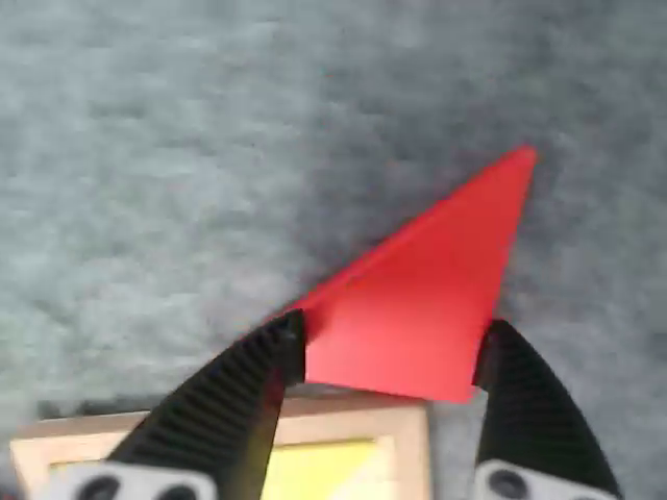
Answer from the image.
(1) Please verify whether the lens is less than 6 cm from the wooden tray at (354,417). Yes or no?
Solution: No
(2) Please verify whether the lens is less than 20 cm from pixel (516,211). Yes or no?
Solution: Yes
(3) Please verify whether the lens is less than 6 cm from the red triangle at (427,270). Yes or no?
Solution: No
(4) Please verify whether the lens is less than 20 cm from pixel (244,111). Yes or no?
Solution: Yes
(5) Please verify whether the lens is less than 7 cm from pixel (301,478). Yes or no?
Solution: No
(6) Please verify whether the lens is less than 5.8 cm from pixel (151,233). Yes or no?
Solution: No
